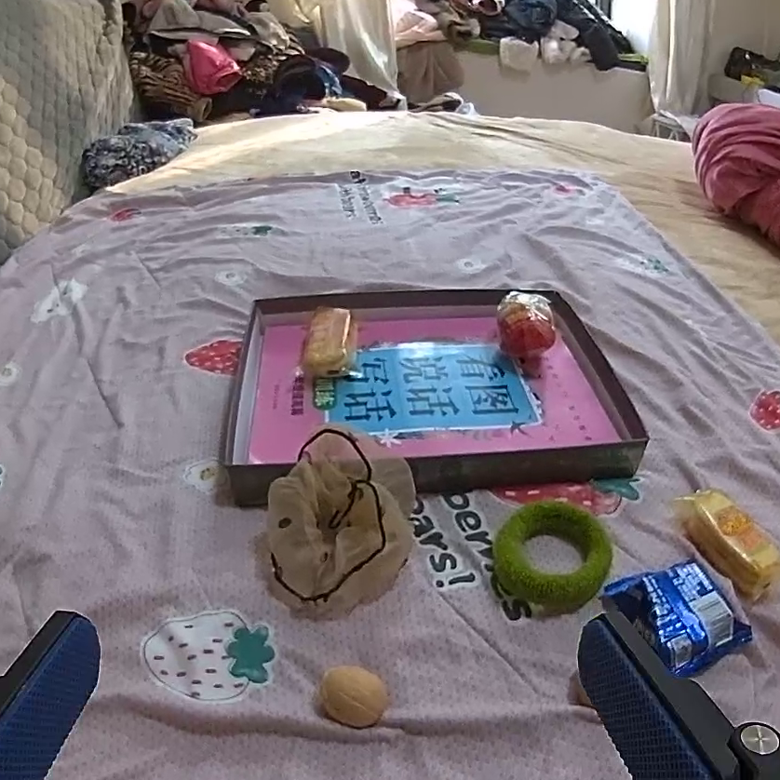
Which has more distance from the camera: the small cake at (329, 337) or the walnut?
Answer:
the small cake
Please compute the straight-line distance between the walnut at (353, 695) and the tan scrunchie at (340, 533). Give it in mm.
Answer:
101 mm
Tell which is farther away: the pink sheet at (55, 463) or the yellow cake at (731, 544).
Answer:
the pink sheet
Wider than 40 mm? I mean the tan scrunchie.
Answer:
yes
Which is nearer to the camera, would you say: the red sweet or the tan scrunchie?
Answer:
the tan scrunchie
